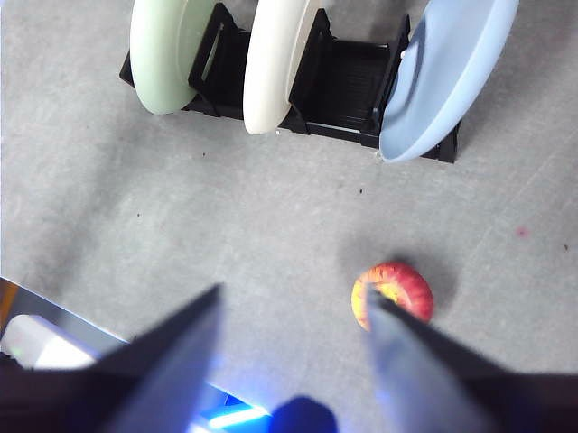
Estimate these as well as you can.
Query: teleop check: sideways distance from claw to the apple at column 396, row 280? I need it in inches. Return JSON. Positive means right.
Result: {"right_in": 3.4}
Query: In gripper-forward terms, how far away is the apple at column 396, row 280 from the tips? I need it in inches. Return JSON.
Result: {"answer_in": 7.6}
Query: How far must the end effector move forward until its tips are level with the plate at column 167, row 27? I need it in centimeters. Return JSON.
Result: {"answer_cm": 32.5}
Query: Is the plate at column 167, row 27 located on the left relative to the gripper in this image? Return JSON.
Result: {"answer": true}
